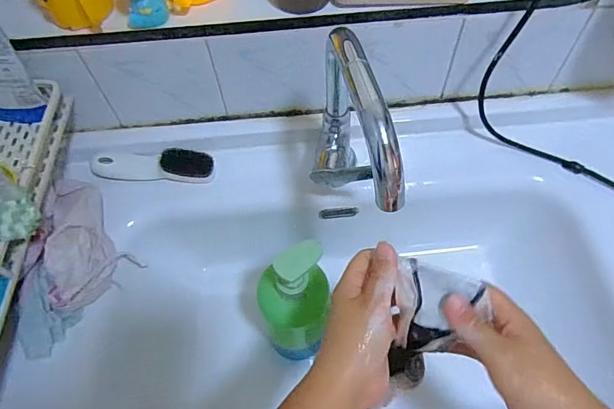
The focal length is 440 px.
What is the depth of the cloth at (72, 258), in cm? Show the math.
Opposite edges: (27, 359), (135, 258)
Physical size ≈ 17.4 cm
Size in the image = √((135 - 27)² + (359 - 258)²) = 148 px
Depth = focal length · physical size / size in the image = 440 · 17.4 / 148 = 51.7 cm
